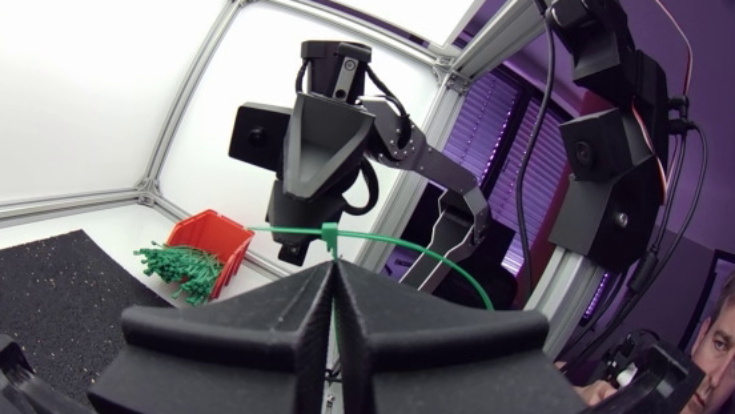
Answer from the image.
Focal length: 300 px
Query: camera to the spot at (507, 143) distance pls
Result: The spot at (507, 143) sits about 240.6cm away.
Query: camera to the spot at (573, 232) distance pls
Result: The spot at (573, 232) sits about 15.5cm away.
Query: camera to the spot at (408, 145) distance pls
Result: The spot at (408, 145) sits about 30.5cm away.
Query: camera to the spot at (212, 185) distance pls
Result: The spot at (212, 185) sits about 81.7cm away.
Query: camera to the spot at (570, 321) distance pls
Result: The spot at (570, 321) sits about 14.5cm away.
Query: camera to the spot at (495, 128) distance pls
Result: The spot at (495, 128) sits about 245.4cm away.
